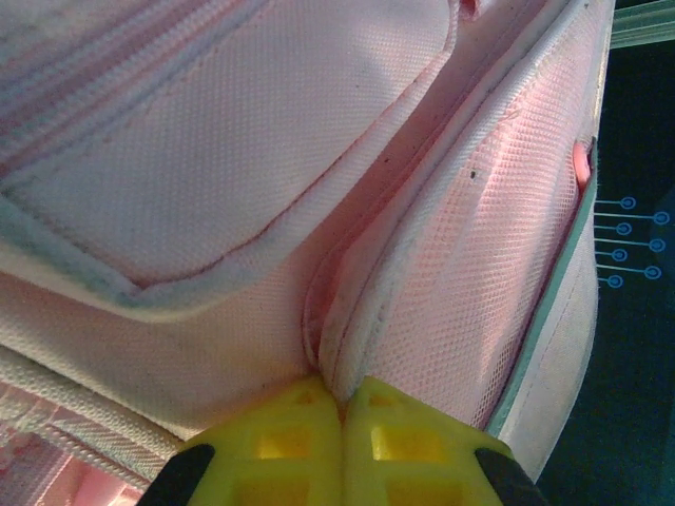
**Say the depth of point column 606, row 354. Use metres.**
0.544 m

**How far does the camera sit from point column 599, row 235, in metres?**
0.567 m

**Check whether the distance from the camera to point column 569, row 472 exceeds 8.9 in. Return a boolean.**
true

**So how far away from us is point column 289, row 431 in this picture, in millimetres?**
70 mm

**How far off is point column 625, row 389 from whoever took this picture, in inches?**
20.8 in

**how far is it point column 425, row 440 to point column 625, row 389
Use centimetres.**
60.1 cm

